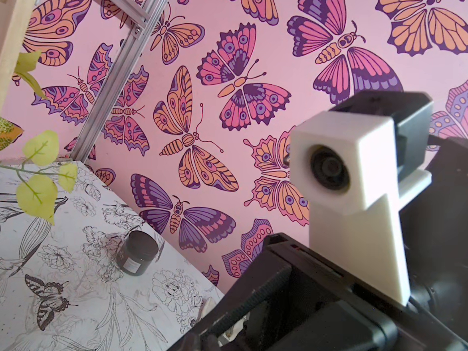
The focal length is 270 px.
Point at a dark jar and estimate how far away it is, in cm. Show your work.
Position in the image: (139, 250)
Edge pixels: (123, 245), (150, 261)
Apparent size = sqrt((150 - 123)^2 + (261 - 245)^2) = 31 px
Real size: about 6.4 cm
Distance from the camera = focal length * real size / apparent size = 270 * 6.4 / 31 = 55.7 cm
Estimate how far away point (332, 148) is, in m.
0.104
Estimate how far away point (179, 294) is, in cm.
60.5
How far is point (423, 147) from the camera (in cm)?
10.7
